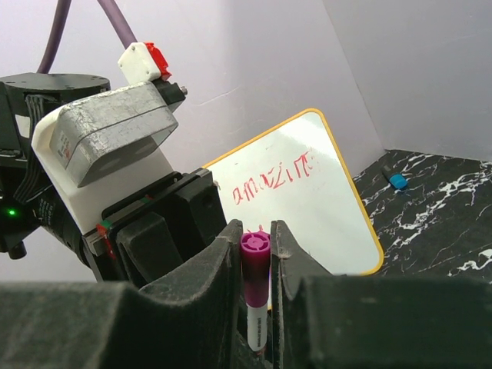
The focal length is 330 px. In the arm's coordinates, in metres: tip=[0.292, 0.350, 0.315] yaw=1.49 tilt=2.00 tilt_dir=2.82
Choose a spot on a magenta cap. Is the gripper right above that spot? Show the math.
Magenta cap: at (255, 241)
Spot straight below the gripper: below the picture
Gap right in the picture ≈ 0.003 m
Gap up in the picture ≈ -0.021 m (as if seen from straight overhead; perspective puts the point's pixel above the landing spot)
Picture right, in the arm's axes = (cos(yaw), sin(yaw)) = (cos(1.49), sin(1.49)) = (0.081, 0.997)
Picture up, in the arm's axes = (-sin(yaw), cos(yaw)) = (-0.997, 0.081)
Move = gap right × picture right + gap up × picture up = 0.003 × (0.081, 0.997) + (-0.021) × (-0.997, 0.081) = (0.021, 0.001) m
New position = tip + move = (0.292, 0.350) + (0.021, 0.001) = (0.313, 0.351) m
Distance to move = √(0.021² + 0.001²) = 0.021 m
Lined up (within 0.02 m)? 0.021 ≥ 0.02, so no
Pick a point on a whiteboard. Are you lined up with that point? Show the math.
Whiteboard: at (283, 180)
Spot straight below the gripper: below the picture
Gap right in the picture ≈ -0.031 m
Gap up in the picture ≈ 0.380 m
Picture right, in the arm's axes = (cos(yaw), sin(yaw)) = (cos(1.49), sin(1.49)) = (0.081, 0.997)
Picture up, in the arm's axes = (-sin(yaw), cos(yaw)) = (-0.997, 0.081)
Move = gap right × picture right + gap up × picture up = -0.031 × (0.081, 0.997) + 0.380 × (-0.997, 0.081) = (-0.381, 0.000) m
New position = tip + move = (0.292, 0.350) + (-0.381, 0.000) = (-0.089, 0.350) m
Distance to move = √((-0.381)² + 0.000²) = 0.381 m
Lined up (within 0.02 m)? 0.381 ≥ 0.02, so no
